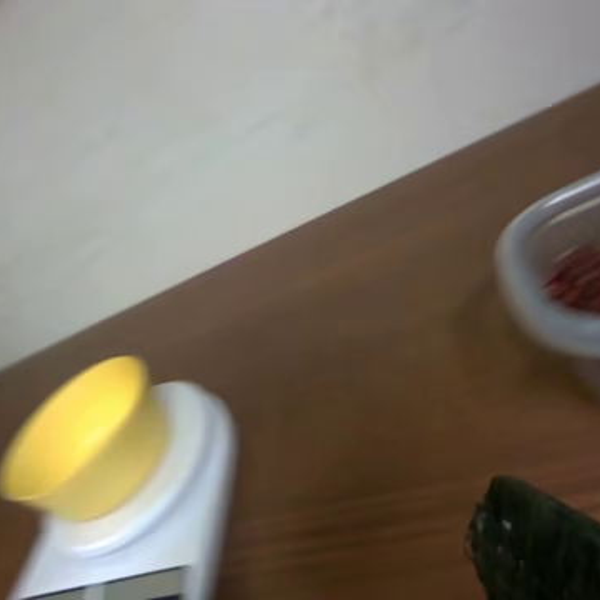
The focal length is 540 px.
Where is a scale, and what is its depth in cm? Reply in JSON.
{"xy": [137, 552], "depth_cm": 32.3}
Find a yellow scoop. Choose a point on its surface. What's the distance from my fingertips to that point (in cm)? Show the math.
Where the fingertips would meet: pixel (225, 497), depth ≈ 9.5 cm
Yellow scoop: pixel (110, 452), depth ≈ 32.0 cm
Ahead = object depth - fingertip depth = 32.0 - 9.5 = 22.5 cm
Right of the fingertips ≈ -6.8 cm
Down from the fingertips ≈ 5.6 cm
Straight-line distance = √(ahead² + right² + down²) = √(22.5² + (-6.8)² + 5.6²) = 24.2 cm
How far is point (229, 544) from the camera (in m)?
0.320
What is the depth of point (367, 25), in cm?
50.6
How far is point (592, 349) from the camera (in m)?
0.207
